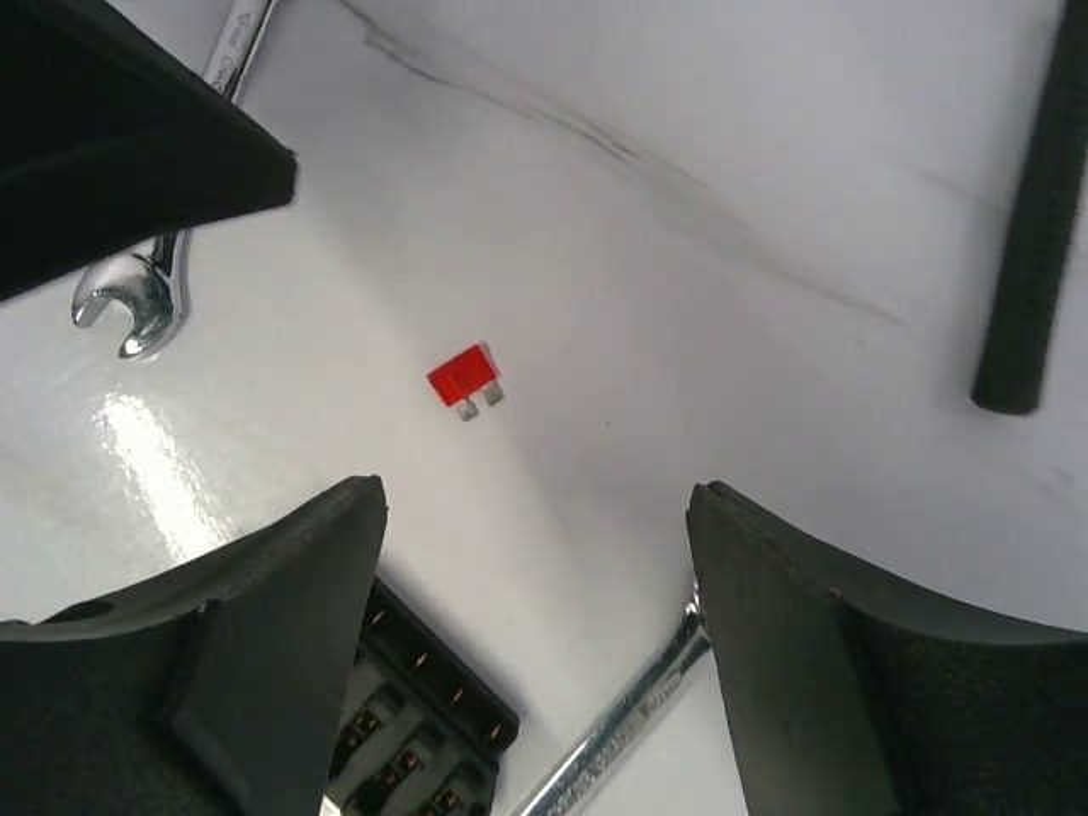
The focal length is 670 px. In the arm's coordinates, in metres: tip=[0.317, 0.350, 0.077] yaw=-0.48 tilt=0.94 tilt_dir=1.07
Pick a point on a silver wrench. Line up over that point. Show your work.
Silver wrench: pixel (572, 781)
Going straight down, the gripper lands at: (526, 482)
Gap right in the image ≈ 0.013 m
Gap up in the image ≈ -0.092 m
Image right, in the arm's axes = (cos(yaw), sin(yaw)) = (cos(-0.48), sin(-0.48)) = (0.887, -0.462)
Image up, in the arm's axes = (-sin(yaw), cos(yaw)) = (0.462, 0.887)
Move = gap right × image right + gap up × image up = 0.013 × (0.887, -0.462) + (-0.092) × (0.462, 0.887) = (-0.031, -0.088) m
Target = tip + move = (0.317, 0.350) + (-0.031, -0.088) = (0.286, 0.262) m
Length of the move = √((-0.031)² + (-0.088)²) = 0.093 m
Lined up already (within 0.02 m)? 0.093 ≥ 0.02, so no
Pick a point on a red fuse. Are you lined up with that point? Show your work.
Red fuse: pixel (470, 374)
Going straight down, the gripper lands at: (526, 482)
Gap right in the image ≈ -0.018 m
Gap up in the image ≈ 0.035 m
Image right, in the arm's axes = (cos(yaw), sin(yaw)) = (cos(-0.48), sin(-0.48)) = (0.887, -0.462)
Image up, in the arm's axes = (-sin(yaw), cos(yaw)) = (0.462, 0.887)
Move = gap right × image right + gap up × image up = -0.018 × (0.887, -0.462) + 0.035 × (0.462, 0.887) = (0.000, 0.039) m
Target = tip + move = (0.317, 0.350) + (0.000, 0.039) = (0.317, 0.389) m
Length of the move = √(0.000² + 0.039²) = 0.039 m
Lined up (within 0.02 m)? 0.039 ≥ 0.02, so no
